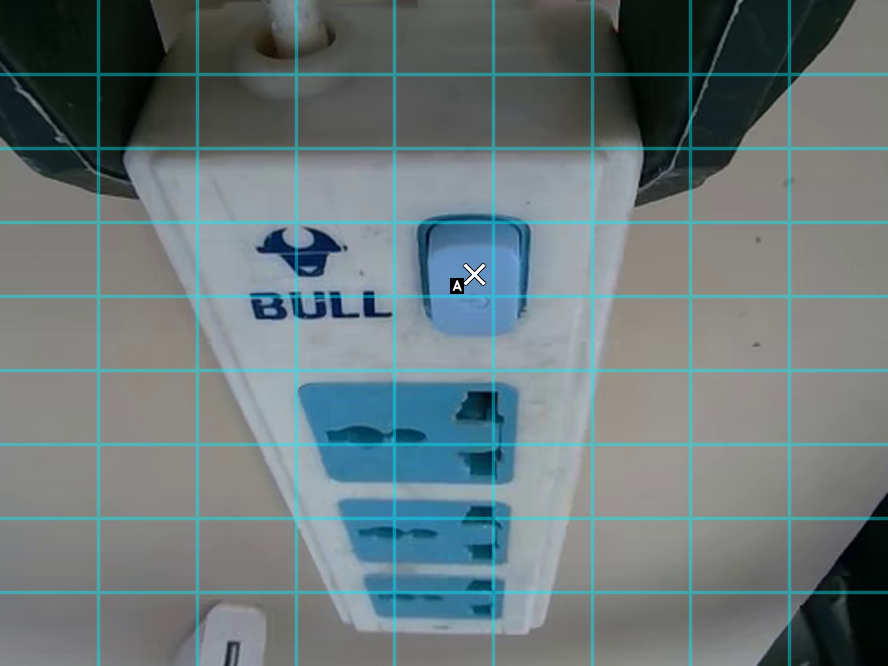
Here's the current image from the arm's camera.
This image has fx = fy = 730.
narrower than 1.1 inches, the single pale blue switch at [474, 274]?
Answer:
Yes
